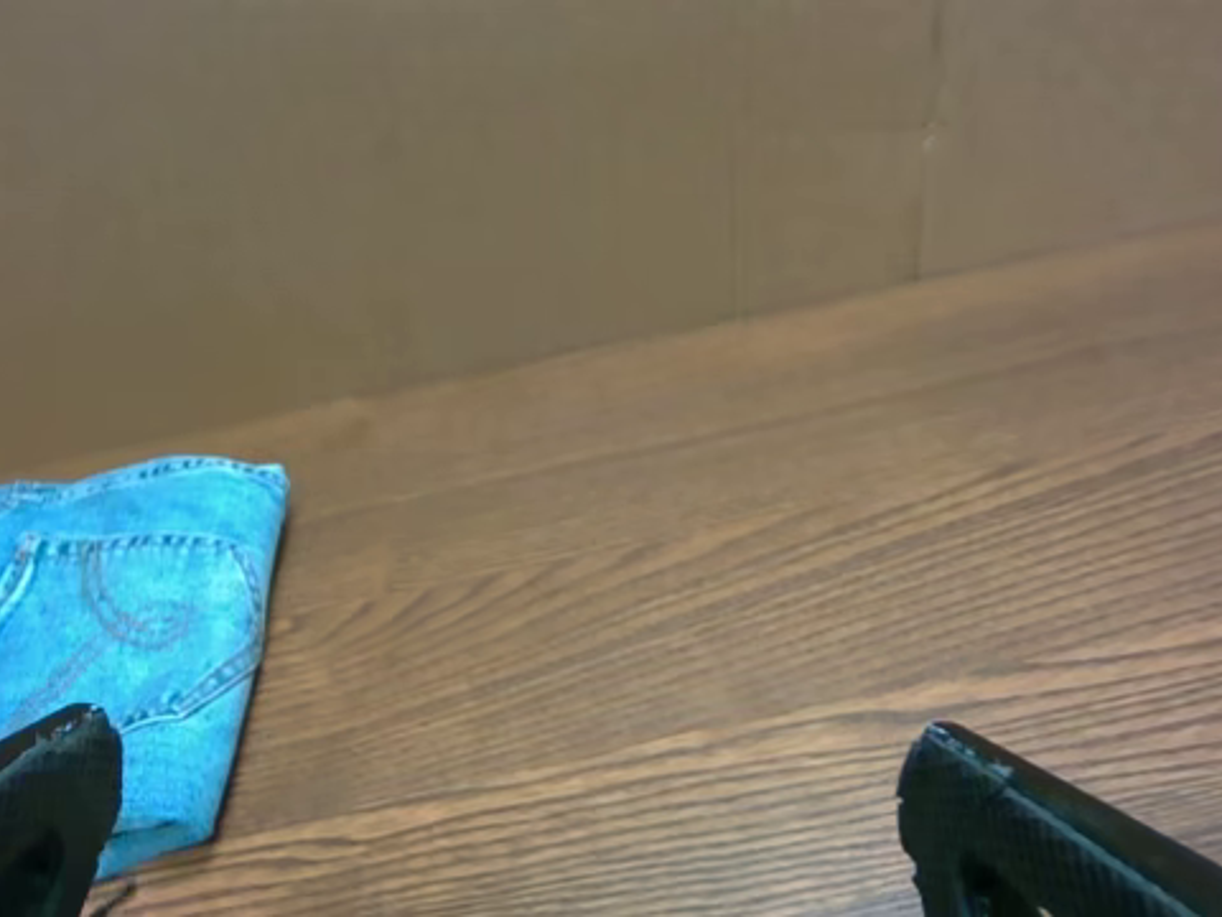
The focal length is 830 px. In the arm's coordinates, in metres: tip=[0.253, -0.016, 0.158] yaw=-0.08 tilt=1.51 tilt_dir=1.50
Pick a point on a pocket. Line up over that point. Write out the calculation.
Pocket: pixel (115, 625)
Spot straight below the gripper: below the picture
Error right in the picture ≈ -0.196 m
Error up in the picture ≈ 0.208 m
Picture right, in the arm's axes = (cos(yaw), sin(yaw)) = (cos(-0.08), sin(-0.08)) = (0.997, -0.080)
Picture up, in the arm's axes = (-sin(yaw), cos(yaw)) = (0.080, 0.997)
Move = error right × picture right + error up × picture up = -0.196 × (0.997, -0.080) + 0.208 × (0.080, 0.997) = (-0.179, 0.223) m
Goal = tip + move = (0.253, -0.016) + (-0.179, 0.223) = (0.074, 0.207) m
Distance to move = √((-0.179)² + 0.223²) = 0.286 m
Lined up already (within 0.02 m)? 0.286 ≥ 0.02, so no
